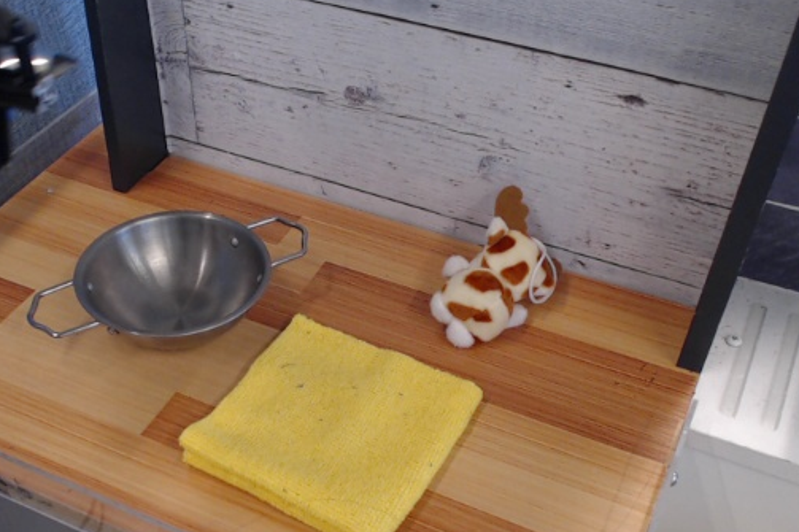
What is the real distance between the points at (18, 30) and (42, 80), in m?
0.018
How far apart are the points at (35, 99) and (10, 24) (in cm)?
2.5
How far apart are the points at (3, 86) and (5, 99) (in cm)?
0.5
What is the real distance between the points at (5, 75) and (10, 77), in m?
0.002
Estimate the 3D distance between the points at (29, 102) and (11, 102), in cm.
0.7
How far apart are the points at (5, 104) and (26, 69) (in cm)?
1.7
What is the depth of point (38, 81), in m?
0.332
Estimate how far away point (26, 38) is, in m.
0.317
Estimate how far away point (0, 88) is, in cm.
33.4
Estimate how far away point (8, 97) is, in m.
0.336
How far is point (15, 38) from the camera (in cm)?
31.6
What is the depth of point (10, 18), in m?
0.326
